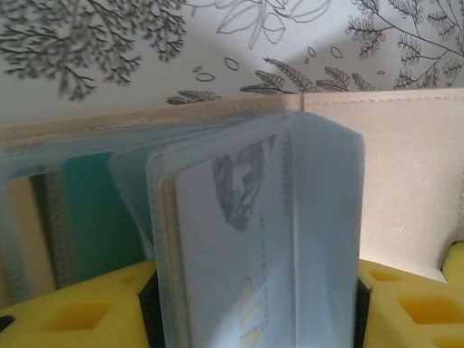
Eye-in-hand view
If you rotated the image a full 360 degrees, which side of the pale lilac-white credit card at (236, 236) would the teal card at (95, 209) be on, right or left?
Left
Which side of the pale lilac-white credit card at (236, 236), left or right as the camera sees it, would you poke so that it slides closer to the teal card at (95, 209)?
Right
